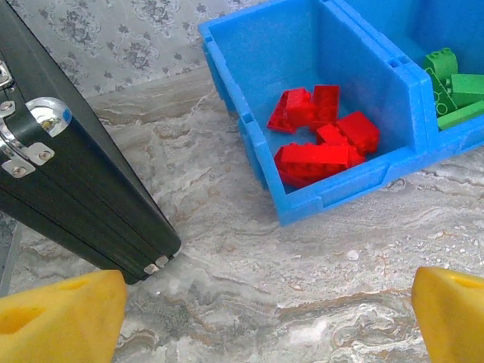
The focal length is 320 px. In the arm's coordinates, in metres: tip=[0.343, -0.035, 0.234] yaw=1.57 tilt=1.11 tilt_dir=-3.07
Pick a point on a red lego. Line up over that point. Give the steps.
Red lego: pixel (355, 127)
Where the gripper would land: below the image
Error right in the image ≈ 0.074 m
Error up in the image ≈ 0.219 m
Image right, in the arm's axes = (cos(yaw), sin(yaw)) = (cos(1.57), sin(1.57)) = (0.001, 1.000)
Image up, in the arm's axes = (-sin(yaw), cos(yaw)) = (-1.000, 0.001)
Move = error right × image right + error up × image up = 0.074 × (0.001, 1.000) + 0.219 × (-1.000, 0.001) = (-0.219, 0.074) m
Goal = tip + move = (0.343, -0.035) + (-0.219, 0.074) = (0.124, 0.039) m
Distance to move = √((-0.219)² + 0.074²) = 0.231 m
Lined up to begin with (within 0.02 m)? 0.231 ≥ 0.02, so no
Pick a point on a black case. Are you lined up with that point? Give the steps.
Black case: pixel (64, 181)
Where the gripper would land: below the image
Error right in the image ≈ -0.126 m
Error up in the image ≈ 0.080 m
Image right, in the arm's axes = (cos(yaw), sin(yaw)) = (cos(1.57), sin(1.57)) = (0.001, 1.000)
Image up, in the arm's axes = (-sin(yaw), cos(yaw)) = (-1.000, 0.001)
Move = error right × image right + error up × image up = -0.126 × (0.001, 1.000) + 0.080 × (-1.000, 0.001) = (-0.080, -0.126) m
Goal = tip + move = (0.343, -0.035) + (-0.080, -0.126) = (0.263, -0.161) m
Distance to move = √((-0.080)² + (-0.126)²) = 0.149 m
Lined up (within 0.02 m)? 0.149 ≥ 0.02, so no
